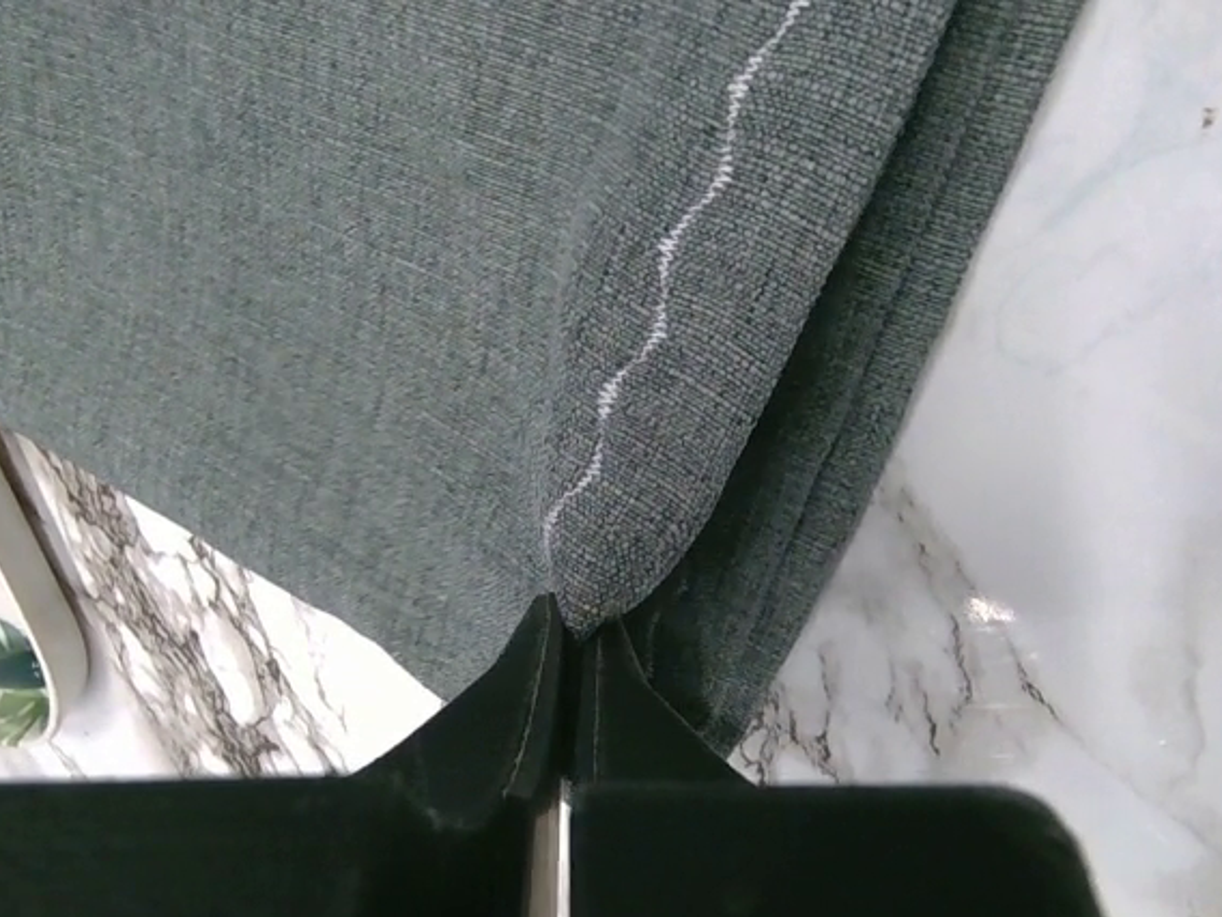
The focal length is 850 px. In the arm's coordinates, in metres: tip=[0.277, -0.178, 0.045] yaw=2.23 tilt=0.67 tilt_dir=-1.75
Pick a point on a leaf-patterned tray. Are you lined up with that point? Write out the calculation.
Leaf-patterned tray: at (7, 655)
Where the gripper would land if lowered vertically: (651, 577)
Offset right in the picture: about -0.253 m
Offset up in the picture: about -0.082 m
Picture right, in the arm's axes = (cos(yaw), sin(yaw)) = (cos(2.23), sin(2.23)) = (-0.612, 0.790)
Picture up, in the arm's axes = (-sin(yaw), cos(yaw)) = (-0.790, -0.612)
Move = offset right * picture right + offset up * picture up = -0.253 * (-0.612, 0.790) + (-0.082) * (-0.790, -0.612) = (0.220, -0.150) m
Target = tip + move = (0.277, -0.178) + (0.220, -0.150) = (0.497, -0.328) m
Length of the move = sqrt(0.220^2 + (-0.150)^2) = 0.266 m
Lined up (within 0.02 m)? 0.266 >= 0.02, so no
